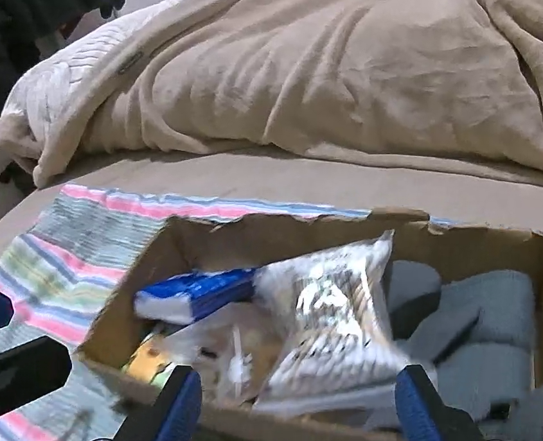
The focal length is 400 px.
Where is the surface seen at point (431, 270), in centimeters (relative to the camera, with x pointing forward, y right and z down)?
(20.7, 8.9, 2.7)

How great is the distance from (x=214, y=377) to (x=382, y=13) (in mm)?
445

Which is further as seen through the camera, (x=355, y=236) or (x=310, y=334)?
(x=355, y=236)

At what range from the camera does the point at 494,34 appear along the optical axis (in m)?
0.356

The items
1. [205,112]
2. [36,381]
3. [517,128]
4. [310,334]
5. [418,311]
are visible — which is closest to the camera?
[36,381]

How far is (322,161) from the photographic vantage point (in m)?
0.480

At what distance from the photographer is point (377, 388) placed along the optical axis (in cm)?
15.8

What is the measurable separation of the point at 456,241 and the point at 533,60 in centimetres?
28.4

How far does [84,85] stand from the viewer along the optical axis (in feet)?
1.855

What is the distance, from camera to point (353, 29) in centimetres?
43.0

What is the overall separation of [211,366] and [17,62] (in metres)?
1.604

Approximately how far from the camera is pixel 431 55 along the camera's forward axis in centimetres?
37.9

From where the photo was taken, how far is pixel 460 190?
0.380 meters

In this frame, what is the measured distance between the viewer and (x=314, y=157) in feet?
1.610

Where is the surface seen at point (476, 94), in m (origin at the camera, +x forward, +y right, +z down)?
(0.361, 0.210, -0.139)

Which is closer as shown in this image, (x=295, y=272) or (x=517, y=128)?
(x=295, y=272)

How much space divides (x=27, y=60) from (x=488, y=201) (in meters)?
1.672

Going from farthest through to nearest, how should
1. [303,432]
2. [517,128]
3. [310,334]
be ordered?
[517,128], [310,334], [303,432]

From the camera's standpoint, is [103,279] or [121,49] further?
[121,49]

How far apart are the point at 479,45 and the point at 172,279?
15.08 inches

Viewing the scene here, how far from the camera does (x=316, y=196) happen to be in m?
0.426

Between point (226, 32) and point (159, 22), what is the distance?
12.2 centimetres

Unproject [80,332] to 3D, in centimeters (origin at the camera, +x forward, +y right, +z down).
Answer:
(31.0, -17.0, 9.4)
